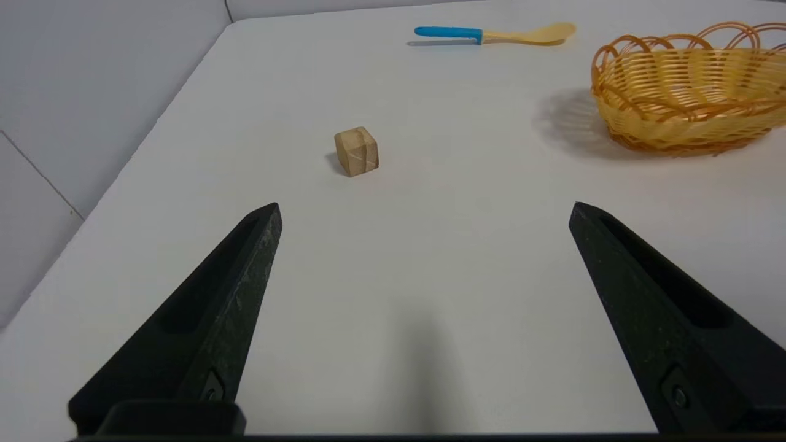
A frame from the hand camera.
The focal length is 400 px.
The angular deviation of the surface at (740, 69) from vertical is 28 deg.
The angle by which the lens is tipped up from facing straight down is 44 deg.
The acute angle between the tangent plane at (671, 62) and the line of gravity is 40 deg.
